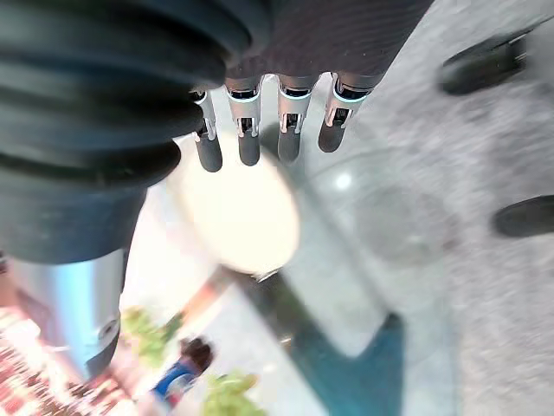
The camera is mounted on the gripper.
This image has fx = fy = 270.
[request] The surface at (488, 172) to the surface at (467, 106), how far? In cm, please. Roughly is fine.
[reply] 14cm
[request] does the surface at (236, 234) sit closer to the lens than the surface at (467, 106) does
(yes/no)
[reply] yes
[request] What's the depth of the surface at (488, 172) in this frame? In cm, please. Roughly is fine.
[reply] 54cm
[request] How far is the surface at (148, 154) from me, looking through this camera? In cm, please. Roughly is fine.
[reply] 6cm
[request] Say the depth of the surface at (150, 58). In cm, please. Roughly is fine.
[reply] 5cm
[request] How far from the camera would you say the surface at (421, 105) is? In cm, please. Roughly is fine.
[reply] 55cm
